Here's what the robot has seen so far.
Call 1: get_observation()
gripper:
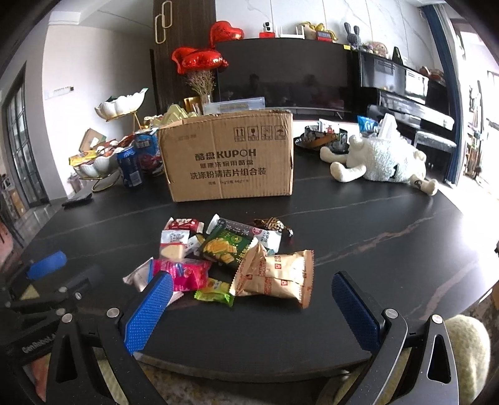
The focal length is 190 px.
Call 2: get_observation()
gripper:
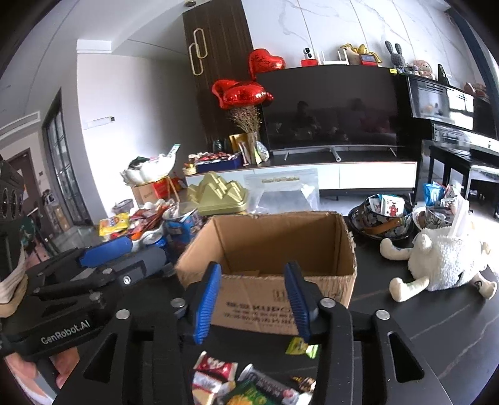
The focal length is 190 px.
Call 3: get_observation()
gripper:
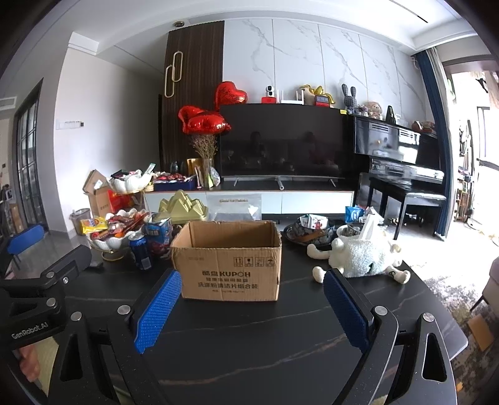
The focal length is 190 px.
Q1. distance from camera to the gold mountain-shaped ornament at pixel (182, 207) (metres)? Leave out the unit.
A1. 0.667

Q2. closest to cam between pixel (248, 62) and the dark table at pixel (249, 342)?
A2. dark table at pixel (249, 342)

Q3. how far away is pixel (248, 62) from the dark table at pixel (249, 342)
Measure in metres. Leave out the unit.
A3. 2.174

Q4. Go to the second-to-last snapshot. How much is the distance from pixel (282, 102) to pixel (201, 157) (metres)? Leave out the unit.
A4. 0.849

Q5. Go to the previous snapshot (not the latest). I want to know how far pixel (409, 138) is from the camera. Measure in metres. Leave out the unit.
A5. 1.093

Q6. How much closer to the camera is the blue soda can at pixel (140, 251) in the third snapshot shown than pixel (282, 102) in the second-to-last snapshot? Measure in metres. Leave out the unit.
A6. 0.885

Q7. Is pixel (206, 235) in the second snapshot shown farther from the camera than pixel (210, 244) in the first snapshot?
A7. yes

